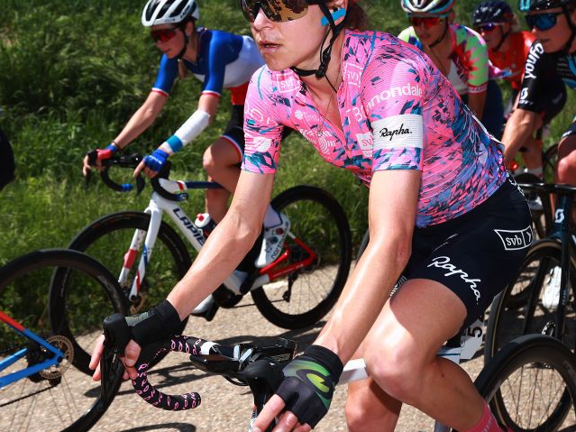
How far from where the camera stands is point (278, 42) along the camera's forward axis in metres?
2.36

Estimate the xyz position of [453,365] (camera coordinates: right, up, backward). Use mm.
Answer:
(524, -473, -2467)

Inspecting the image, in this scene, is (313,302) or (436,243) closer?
(436,243)

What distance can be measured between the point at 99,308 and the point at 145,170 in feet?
3.20

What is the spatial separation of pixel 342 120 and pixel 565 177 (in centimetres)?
318

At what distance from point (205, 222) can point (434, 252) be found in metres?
3.07

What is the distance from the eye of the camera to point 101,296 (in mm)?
4836

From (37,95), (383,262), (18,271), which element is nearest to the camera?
(383,262)

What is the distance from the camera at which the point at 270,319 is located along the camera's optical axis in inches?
226

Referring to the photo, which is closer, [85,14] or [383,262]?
[383,262]

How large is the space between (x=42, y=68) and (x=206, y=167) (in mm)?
7489

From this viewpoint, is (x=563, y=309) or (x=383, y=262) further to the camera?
(x=563, y=309)

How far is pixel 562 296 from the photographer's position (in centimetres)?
411

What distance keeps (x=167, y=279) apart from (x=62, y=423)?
162 centimetres

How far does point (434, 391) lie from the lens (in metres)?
2.34

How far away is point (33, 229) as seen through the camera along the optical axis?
6325 mm

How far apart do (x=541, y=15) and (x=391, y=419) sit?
10.8 ft

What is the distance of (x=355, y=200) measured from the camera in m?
8.19

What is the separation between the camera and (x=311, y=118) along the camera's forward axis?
259 cm

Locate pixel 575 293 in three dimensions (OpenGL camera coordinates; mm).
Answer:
(1608, -432, -4387)

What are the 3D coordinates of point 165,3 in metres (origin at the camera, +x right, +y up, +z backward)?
(-0.86, 1.49, -5.26)

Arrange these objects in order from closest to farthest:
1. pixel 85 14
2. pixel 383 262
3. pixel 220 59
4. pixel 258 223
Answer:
pixel 383 262 → pixel 258 223 → pixel 220 59 → pixel 85 14

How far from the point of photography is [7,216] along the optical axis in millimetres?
6542
